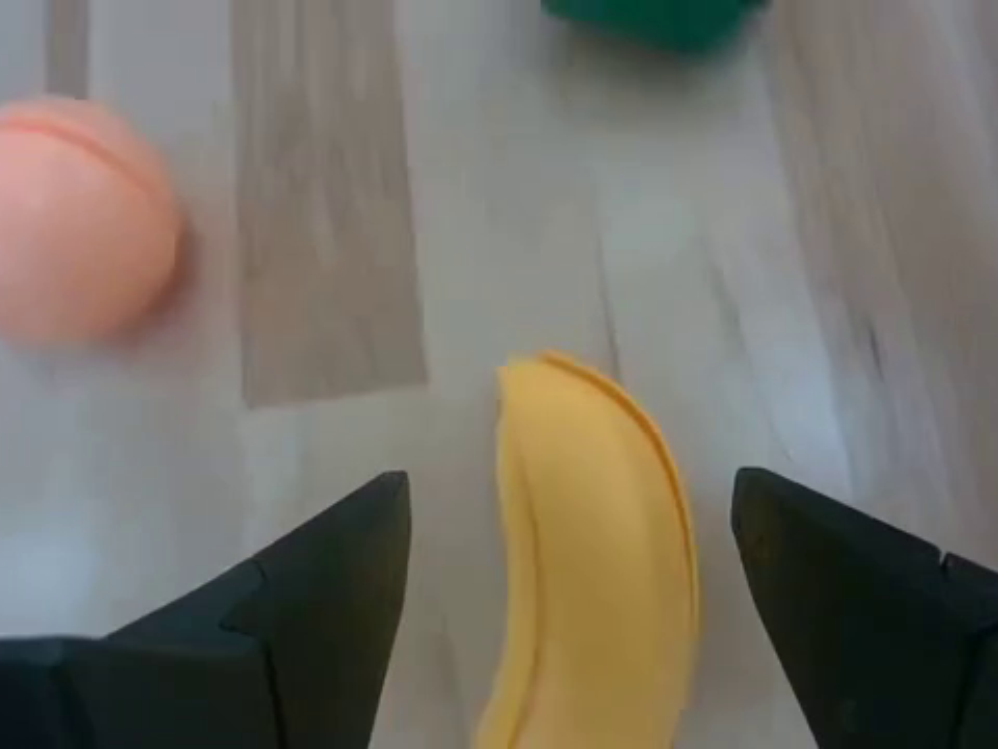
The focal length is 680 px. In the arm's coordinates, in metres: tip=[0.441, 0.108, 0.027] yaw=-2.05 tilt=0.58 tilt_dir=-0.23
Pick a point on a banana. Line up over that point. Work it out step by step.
Banana: at (597, 656)
Spot straight below the gripper: (578, 495)
Gap right in the picture ≈ 0.003 m
Gap up in the picture ≈ -0.027 m
Picture right, in the arm's axes = (cos(yaw), sin(yaw)) = (cos(-2.05), sin(-2.05)) = (-0.461, -0.887)
Picture up, in the arm's axes = (-sin(yaw), cos(yaw)) = (0.887, -0.461)
Move = gap right * picture right + gap up * picture up = 0.003 * (-0.461, -0.887) + (-0.027) * (0.887, -0.461) = (-0.025, 0.010) m
Goal = tip + move = (0.441, 0.108) + (-0.025, 0.010) = (0.416, 0.118) m
Distance to move = sqrt((-0.025)^2 + 0.010^2) = 0.027 m
Lined up before moving (within 0.02 m)? 0.027 >= 0.02, so no
